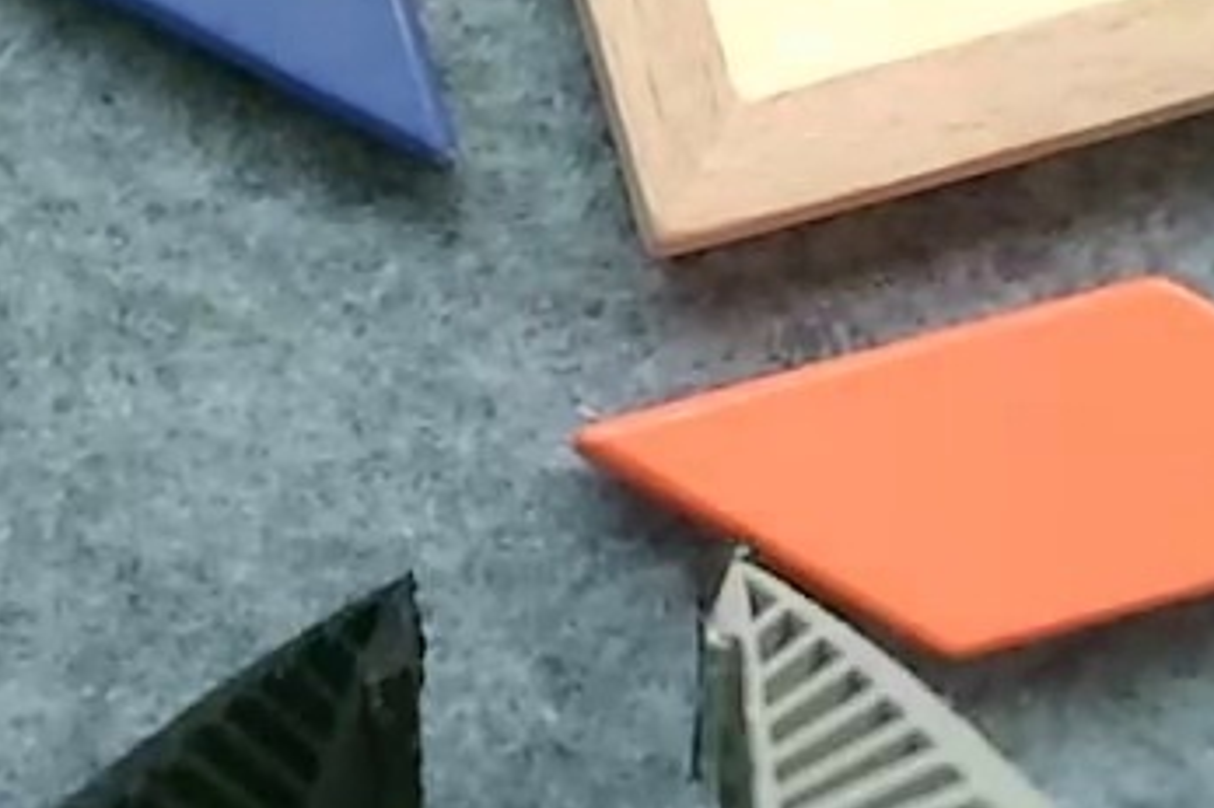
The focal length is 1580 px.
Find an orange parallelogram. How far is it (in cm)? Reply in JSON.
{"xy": [1082, 459], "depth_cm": 12.3}
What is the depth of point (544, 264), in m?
0.136
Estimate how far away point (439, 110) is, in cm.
12.8
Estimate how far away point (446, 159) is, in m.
0.128
